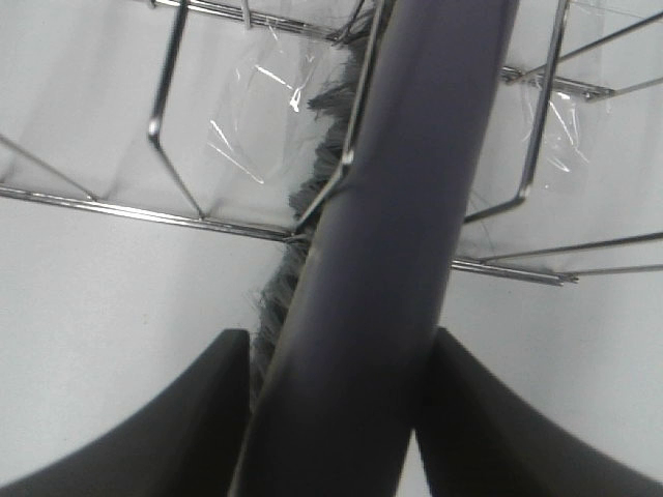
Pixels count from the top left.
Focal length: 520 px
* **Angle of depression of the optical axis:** 82°
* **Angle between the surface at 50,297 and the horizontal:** 0°
